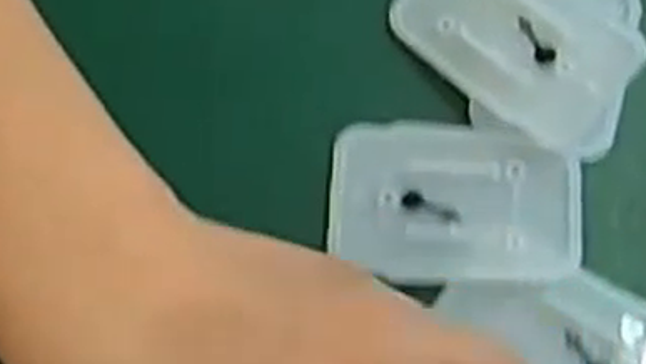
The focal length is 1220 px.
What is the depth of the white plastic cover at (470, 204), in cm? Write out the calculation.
Endpoints: (327, 205), (581, 205)
Actual size ≈ 7.2 cm
Size in the image = 581 − 327 = 254 px
Depth = focal length × actual size ÷ size in the image = 1220 × 7.2 ÷ 254 = 34.6 cm
